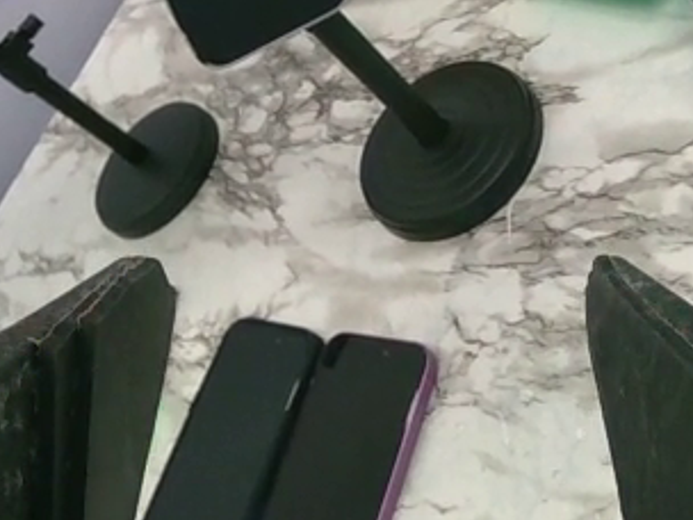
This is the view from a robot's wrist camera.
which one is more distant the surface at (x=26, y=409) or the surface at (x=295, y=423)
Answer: The surface at (x=295, y=423)
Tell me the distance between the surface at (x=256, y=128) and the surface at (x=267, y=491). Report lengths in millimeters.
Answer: 269 millimeters
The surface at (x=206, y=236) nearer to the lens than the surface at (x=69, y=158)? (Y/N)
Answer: Y
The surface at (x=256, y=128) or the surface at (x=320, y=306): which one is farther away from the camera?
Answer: The surface at (x=256, y=128)
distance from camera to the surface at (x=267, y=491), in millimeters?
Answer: 460 millimeters
